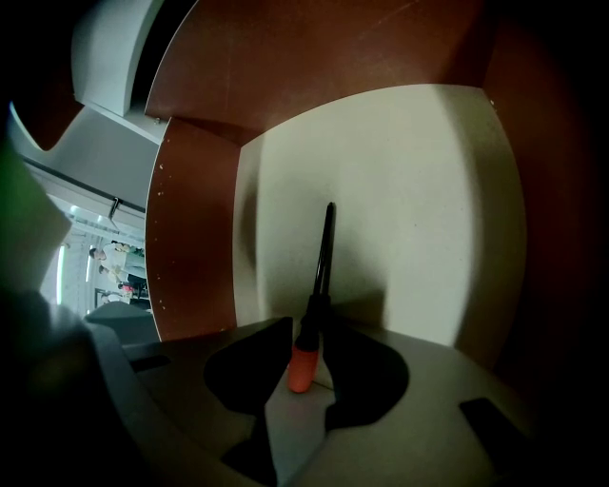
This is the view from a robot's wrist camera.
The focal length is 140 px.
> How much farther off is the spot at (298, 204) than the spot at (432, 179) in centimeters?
Approximately 5.1 cm
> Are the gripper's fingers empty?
No, they are holding a thin tool.
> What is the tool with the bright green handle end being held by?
The tool's handle end is reddish-orange, not green, and it is held between the gripper's black fingers.
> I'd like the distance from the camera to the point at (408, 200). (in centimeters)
Approximately 7.3 cm
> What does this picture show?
A gripper with black fingers holds a thin, dark tool with a reddish-orange end over a pale surface bordered by brown panels, with people visible in a bright room off to the left.
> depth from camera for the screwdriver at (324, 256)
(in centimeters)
Approximately 9.7 cm
